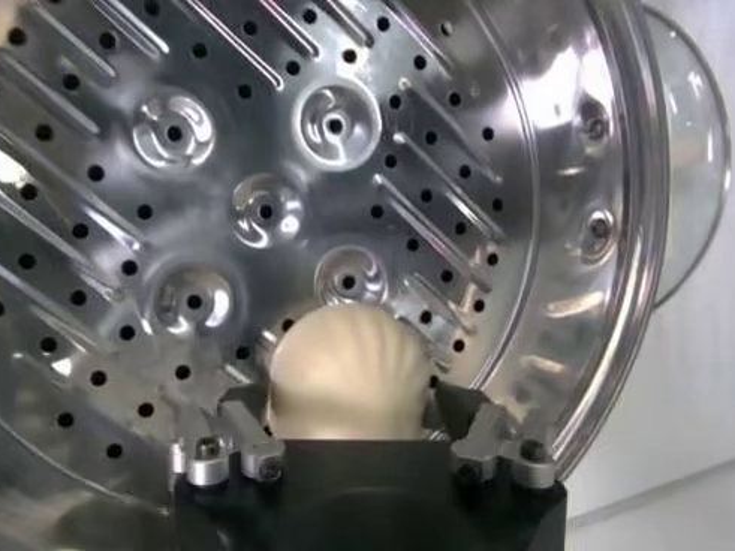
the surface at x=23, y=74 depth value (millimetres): 188
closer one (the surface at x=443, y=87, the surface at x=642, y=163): surface at x=642, y=163
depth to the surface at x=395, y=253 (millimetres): 248
